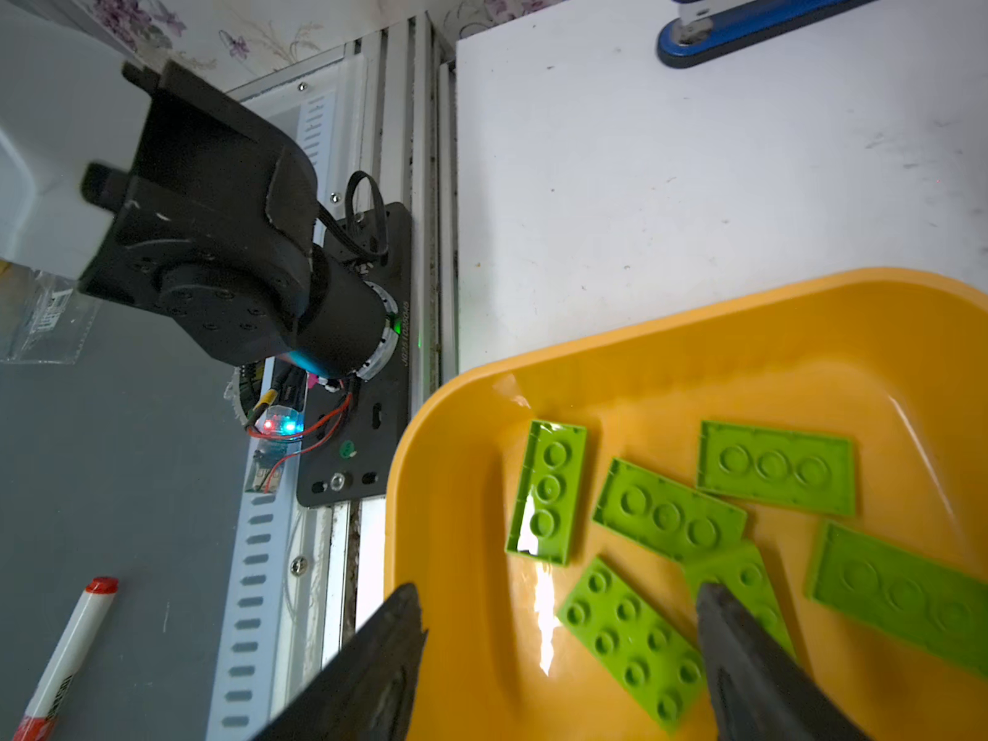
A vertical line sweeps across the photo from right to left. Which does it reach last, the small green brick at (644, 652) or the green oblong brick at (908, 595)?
the small green brick
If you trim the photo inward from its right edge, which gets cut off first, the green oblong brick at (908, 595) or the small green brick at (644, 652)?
the green oblong brick
